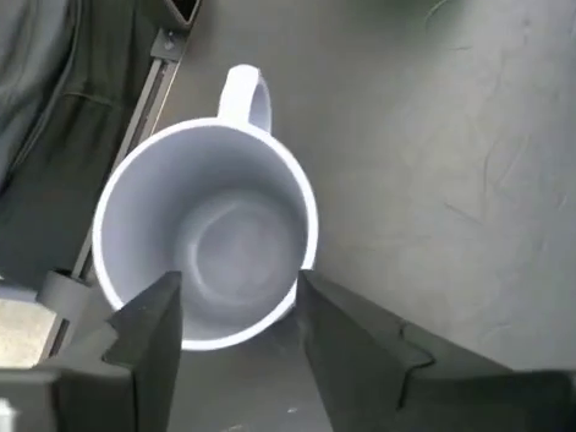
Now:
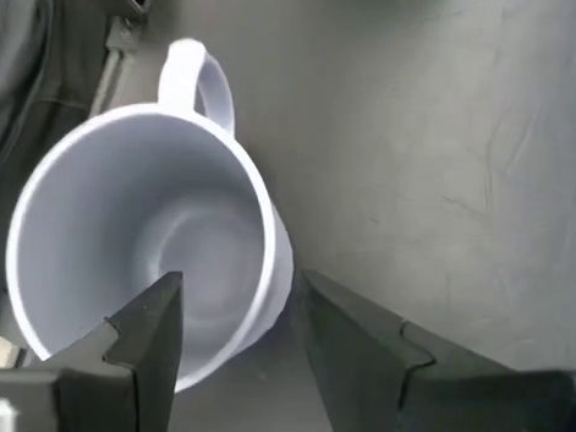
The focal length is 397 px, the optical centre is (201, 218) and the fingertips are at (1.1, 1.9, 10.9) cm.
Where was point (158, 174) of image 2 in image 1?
[206, 173]
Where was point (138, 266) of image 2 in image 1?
[178, 253]
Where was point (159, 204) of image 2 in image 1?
[201, 199]
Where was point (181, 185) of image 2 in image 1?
[223, 182]
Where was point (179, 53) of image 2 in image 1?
[237, 75]
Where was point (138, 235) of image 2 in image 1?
[179, 228]
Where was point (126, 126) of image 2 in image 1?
[188, 136]
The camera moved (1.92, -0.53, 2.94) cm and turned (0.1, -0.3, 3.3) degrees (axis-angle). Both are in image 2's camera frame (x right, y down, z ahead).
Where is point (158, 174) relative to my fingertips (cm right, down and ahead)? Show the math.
In image 1: (206, 173)
Lens distortion: small
Corrected for the turn = (206, 173) rotated by (-0.1, 0.3, -3.3) degrees = (205, 173)
Shift in x = 205 - 158 = 47 px
Pixels from centre = 205 - 201 = 4 px
Depth = (focal length · move right - pixels from centre · move ahead) / shift = (397 · 1.92 - 4 · 2.94) / 47 = (762.24 - 11.76) / 47 = 750.48 / 47 = 16.0 cm
Right of the camera = (x - centre x) · depth / focal length = (158 - 201) · 16.0 / 397 = -1.7 cm
Down from the camera = (y - centre y) · depth / focal length = (174 - 218) · 16.0 / 397 = -1.8 cm
Offset = (right, down, depth) - fingertips = (-1.7, -1.8, 16.0) - (1.1, 1.9, 10.9) = (-2.8, -3.7, 5.1) cm
Between the fingers? no
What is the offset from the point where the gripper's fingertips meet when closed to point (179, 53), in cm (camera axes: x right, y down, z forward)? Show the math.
In image 1: (237, 75)
Lens distortion: small
Corrected for the turn = (237, 75) rotated by (-0.1, 0.3, -3.3) degrees = (231, 74)
Shift in x = 231 - 179 = 52 px
Pixels from centre = 231 - 201 = 30 px
Depth = (focal length · move right - pixels from centre · move ahead) / shift = (397 · 1.92 - 30 · 2.94) / 52 = (762.24 - 88.2) / 52 = 674.04 / 52 = 13.0 cm
Right of the camera = (x - centre x) · depth / focal length = (179 - 201) · 13.0 / 397 = -0.7 cm
Down from the camera = (y - centre y) · depth / focal length = (53 - 218) · 13.0 / 397 = -5.4 cm
Offset = (right, down, depth) - fingertips = (-0.7, -5.4, 13.0) - (1.1, 1.9, 10.9) = (-1.8, -7.3, 2.1) cm
Between the fingers? no
